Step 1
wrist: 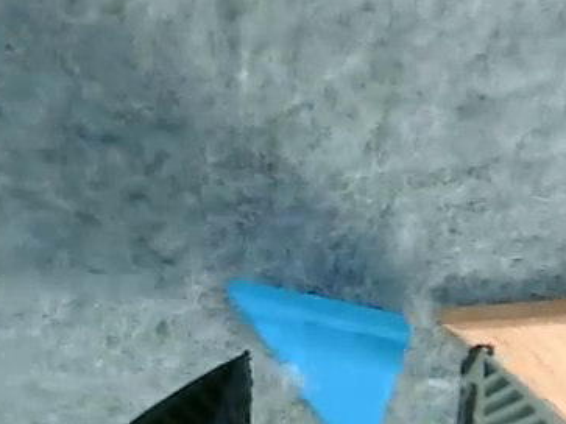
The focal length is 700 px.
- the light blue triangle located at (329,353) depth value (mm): 132
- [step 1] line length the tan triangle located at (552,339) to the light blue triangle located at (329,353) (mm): 41
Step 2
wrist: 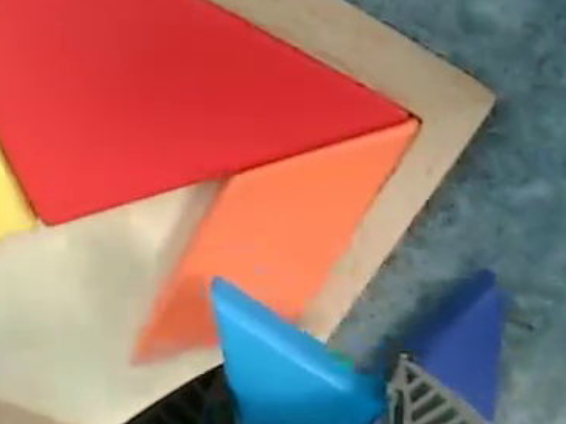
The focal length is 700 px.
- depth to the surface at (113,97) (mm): 124
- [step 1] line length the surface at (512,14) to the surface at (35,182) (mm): 89
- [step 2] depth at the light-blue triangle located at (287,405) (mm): 120
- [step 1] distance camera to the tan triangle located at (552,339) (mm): 129
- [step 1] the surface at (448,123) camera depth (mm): 126
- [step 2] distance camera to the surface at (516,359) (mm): 162
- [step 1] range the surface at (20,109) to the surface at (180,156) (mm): 30
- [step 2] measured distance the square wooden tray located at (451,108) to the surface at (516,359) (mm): 68
